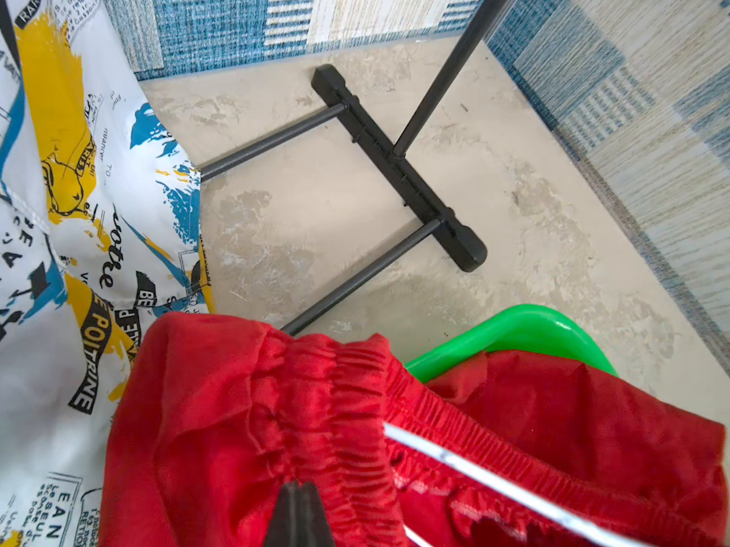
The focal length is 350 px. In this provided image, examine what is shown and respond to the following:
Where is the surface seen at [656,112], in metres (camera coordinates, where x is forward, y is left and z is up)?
(0.548, -0.383, 0.203)

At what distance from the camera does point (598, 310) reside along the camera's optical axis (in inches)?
18.86

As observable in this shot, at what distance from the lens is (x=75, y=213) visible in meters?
0.215

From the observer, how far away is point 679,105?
0.528 meters

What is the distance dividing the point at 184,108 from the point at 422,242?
0.303 metres

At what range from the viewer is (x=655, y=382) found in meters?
0.477

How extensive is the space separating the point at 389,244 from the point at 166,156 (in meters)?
0.243

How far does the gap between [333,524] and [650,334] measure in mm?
512

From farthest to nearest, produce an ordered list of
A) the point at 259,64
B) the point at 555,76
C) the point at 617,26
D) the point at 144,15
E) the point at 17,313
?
1. the point at 555,76
2. the point at 617,26
3. the point at 259,64
4. the point at 144,15
5. the point at 17,313

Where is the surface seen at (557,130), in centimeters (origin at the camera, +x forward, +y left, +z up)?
(64.3, -30.8, 22.2)

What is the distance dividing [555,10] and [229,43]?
1.639 feet

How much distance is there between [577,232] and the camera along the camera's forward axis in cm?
50.8

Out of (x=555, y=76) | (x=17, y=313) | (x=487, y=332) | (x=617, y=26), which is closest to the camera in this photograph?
(x=17, y=313)

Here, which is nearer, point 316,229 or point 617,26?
point 316,229

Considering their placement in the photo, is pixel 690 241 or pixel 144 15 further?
pixel 690 241

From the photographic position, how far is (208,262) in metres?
0.310

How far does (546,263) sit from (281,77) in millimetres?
393

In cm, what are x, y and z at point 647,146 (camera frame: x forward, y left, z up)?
(56.4, -38.3, 16.5)

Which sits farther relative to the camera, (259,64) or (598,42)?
(598,42)

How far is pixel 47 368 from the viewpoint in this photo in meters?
0.141

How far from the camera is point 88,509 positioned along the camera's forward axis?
0.158m

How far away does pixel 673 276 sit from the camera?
589 mm

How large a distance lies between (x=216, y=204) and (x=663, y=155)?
0.599 metres
